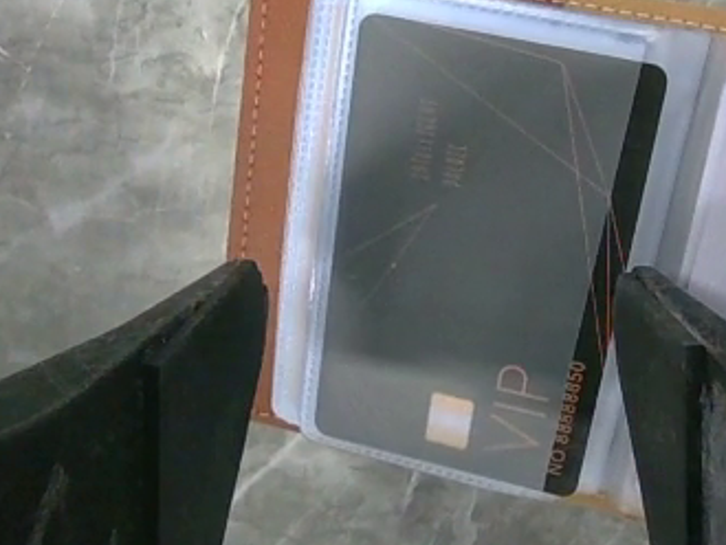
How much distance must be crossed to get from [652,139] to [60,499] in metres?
0.105

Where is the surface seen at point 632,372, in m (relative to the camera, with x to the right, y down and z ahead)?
(0.042, 0.016, 0.133)

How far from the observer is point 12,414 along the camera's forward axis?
0.308 feet

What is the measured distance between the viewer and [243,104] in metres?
0.171

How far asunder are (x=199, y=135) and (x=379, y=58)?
4.8cm

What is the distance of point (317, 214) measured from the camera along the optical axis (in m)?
0.169

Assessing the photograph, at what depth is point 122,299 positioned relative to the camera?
0.660ft

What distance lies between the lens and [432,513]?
198mm

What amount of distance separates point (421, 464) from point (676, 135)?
0.087 meters

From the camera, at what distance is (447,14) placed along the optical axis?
14.5 centimetres

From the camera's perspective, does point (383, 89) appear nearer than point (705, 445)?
No

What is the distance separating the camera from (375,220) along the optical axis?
163 millimetres

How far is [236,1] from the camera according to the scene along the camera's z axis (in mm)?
168

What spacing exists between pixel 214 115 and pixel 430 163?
1.95 inches

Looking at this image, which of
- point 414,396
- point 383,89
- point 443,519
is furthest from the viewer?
point 443,519

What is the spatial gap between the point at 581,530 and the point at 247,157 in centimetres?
10.6

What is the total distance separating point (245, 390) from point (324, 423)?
1.80 inches

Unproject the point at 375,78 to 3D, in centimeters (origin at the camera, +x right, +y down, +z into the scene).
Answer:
(0.2, -3.5, 15.2)

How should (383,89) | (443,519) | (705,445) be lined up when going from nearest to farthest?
(705,445) < (383,89) < (443,519)

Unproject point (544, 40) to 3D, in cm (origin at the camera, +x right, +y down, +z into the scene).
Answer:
(3.1, -3.9, 14.1)

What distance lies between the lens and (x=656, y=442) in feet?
0.380

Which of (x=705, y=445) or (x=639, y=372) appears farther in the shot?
(x=639, y=372)

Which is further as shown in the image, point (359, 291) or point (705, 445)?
point (359, 291)
